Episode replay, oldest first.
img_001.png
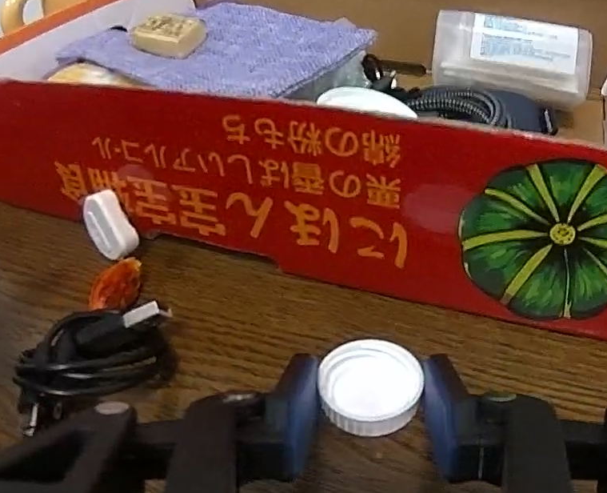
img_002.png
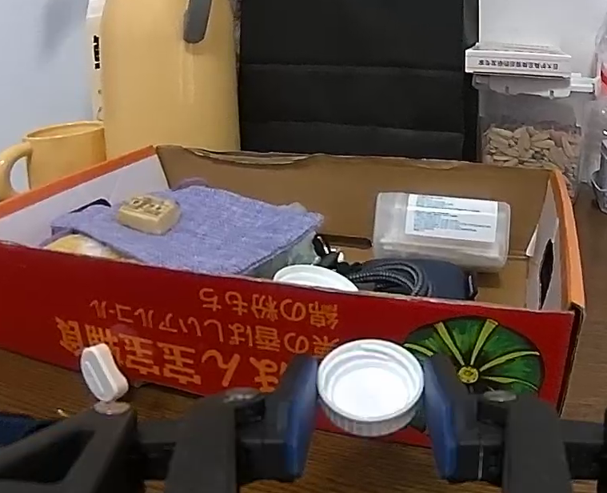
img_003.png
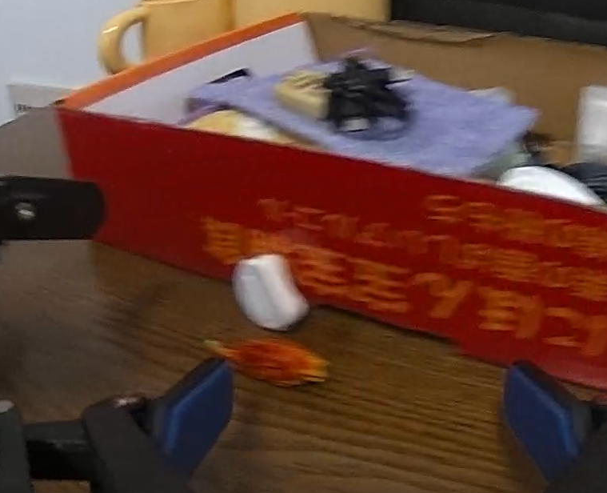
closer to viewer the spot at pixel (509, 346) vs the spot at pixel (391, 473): the spot at pixel (391, 473)
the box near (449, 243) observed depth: 18.2 cm
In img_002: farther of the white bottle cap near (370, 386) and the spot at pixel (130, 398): the spot at pixel (130, 398)
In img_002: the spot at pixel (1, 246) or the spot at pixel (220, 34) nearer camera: the spot at pixel (1, 246)
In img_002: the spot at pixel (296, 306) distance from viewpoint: 22.6 cm
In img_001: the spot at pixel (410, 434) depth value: 16.0 cm
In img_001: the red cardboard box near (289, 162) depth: 18.7 cm
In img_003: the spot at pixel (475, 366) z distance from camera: 20.1 cm
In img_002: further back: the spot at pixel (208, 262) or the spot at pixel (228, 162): the spot at pixel (228, 162)
